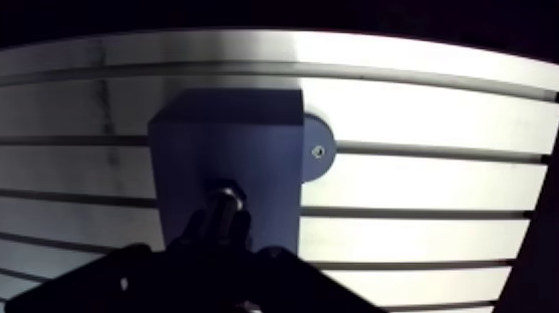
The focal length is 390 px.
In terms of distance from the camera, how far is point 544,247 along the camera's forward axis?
1429 mm

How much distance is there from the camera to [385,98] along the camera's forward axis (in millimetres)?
236

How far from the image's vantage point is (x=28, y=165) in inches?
10.53

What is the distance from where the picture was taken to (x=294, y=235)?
196 mm

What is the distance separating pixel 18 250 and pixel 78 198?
112 mm

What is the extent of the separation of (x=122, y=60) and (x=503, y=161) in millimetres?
276

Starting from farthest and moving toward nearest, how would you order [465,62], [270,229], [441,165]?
[441,165] → [465,62] → [270,229]

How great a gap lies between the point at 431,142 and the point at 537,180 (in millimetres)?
103

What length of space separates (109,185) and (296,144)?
16.6 centimetres

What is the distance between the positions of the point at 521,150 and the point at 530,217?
6.8 centimetres

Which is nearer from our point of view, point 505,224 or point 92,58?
point 92,58

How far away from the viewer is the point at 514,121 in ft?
0.770

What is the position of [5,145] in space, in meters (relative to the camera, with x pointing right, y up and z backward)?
(-0.229, 0.012, -0.262)

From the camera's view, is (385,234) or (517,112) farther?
(385,234)

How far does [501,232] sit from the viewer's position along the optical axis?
272mm

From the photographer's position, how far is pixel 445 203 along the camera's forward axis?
0.862ft

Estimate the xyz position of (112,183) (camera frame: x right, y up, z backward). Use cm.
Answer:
(-12.5, -1.9, -27.0)

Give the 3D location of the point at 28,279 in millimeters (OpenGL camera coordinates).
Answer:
(-264, -124, -324)

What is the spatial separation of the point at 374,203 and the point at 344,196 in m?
0.023

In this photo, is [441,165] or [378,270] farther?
[378,270]

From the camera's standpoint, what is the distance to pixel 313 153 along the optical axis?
242 mm

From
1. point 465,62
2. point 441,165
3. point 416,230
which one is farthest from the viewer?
point 416,230

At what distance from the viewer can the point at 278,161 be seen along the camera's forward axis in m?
0.181
